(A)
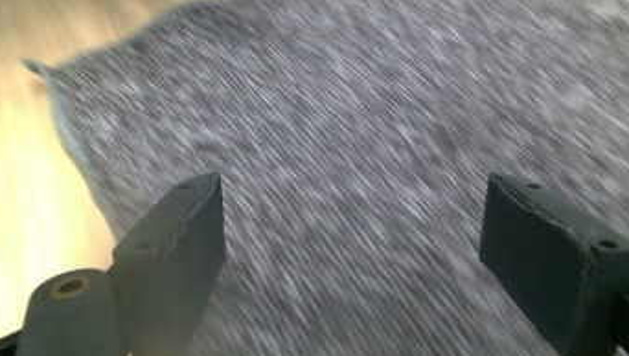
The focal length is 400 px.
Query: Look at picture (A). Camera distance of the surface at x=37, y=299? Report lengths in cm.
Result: 6
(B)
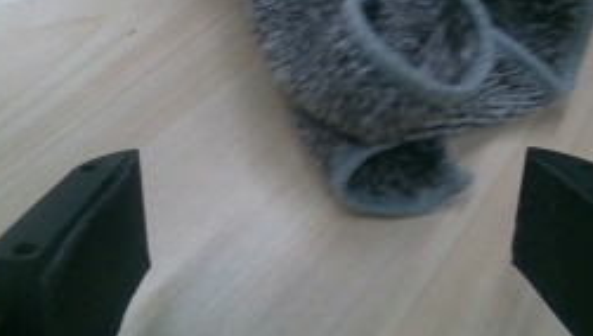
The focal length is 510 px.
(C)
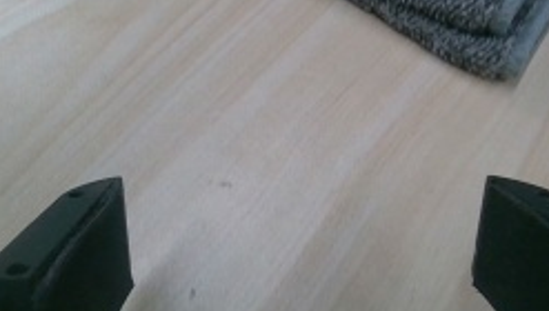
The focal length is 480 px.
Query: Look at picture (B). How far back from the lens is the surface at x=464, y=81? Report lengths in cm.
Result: 12
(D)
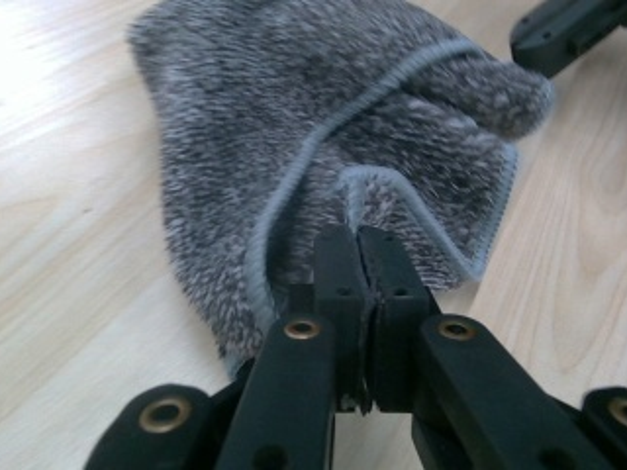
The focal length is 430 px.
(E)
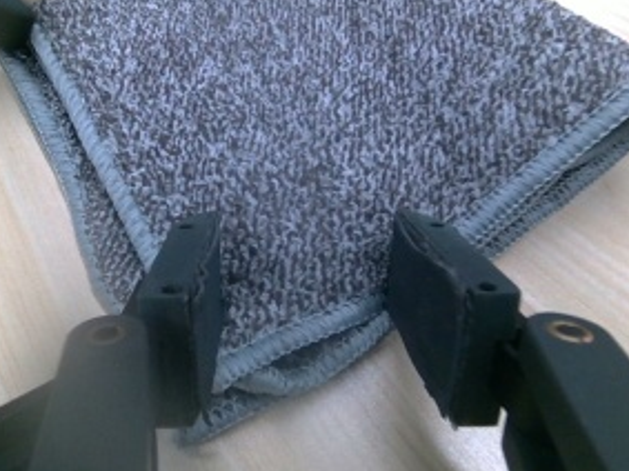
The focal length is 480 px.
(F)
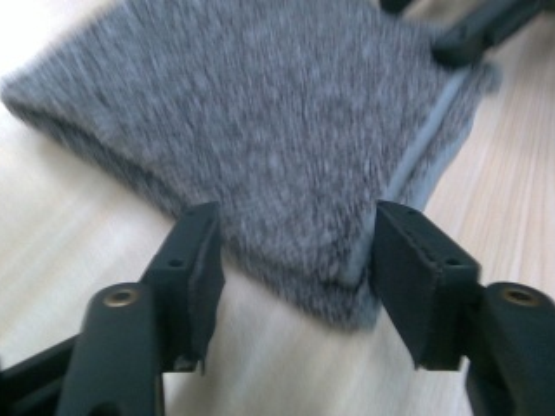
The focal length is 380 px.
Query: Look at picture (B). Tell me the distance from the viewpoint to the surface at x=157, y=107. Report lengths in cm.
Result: 15
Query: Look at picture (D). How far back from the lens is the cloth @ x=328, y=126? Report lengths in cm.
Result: 15
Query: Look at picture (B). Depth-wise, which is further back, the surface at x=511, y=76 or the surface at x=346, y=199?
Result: surface at x=511, y=76
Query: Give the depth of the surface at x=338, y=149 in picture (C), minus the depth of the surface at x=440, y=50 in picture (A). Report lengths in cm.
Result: -5
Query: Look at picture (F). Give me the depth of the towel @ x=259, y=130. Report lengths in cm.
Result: 11
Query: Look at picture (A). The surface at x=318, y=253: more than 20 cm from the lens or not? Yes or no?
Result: No
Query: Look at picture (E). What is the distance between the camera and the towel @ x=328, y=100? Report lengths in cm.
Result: 12
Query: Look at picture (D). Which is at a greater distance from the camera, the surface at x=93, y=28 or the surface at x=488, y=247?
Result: surface at x=93, y=28
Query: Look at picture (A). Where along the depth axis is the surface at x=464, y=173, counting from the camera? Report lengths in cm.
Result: 15
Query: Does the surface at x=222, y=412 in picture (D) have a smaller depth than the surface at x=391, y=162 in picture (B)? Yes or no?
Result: Yes
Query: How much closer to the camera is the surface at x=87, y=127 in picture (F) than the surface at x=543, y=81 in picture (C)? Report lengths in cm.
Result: 7
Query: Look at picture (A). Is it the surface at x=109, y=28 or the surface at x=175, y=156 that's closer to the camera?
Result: surface at x=175, y=156
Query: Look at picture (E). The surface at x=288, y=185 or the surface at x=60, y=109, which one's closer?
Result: surface at x=288, y=185
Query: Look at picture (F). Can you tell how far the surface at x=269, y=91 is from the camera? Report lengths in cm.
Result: 12
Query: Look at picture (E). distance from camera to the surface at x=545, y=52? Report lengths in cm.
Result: 13
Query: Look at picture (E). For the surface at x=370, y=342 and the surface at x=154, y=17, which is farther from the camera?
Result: surface at x=154, y=17
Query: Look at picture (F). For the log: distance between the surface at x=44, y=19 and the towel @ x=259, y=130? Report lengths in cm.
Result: 13
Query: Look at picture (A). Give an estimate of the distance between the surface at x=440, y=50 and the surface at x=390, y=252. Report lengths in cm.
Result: 11
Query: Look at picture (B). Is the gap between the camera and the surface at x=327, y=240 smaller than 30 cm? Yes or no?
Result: Yes
